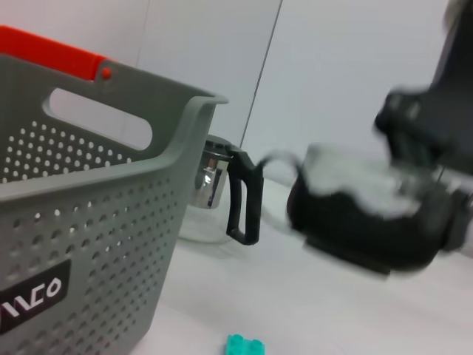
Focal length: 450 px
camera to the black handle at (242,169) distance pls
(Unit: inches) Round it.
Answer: roughly 20 inches
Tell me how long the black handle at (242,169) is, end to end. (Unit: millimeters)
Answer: roughly 106 millimeters
